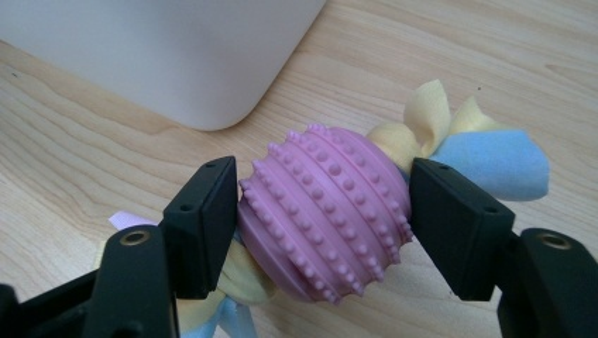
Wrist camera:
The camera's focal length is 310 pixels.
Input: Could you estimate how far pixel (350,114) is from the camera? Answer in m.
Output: approximately 0.201 m
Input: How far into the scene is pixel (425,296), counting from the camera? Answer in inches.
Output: approximately 6.2 in
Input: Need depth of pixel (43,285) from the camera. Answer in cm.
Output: approximately 16.9 cm
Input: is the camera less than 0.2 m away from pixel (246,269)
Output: yep
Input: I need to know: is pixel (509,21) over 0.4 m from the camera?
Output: nope
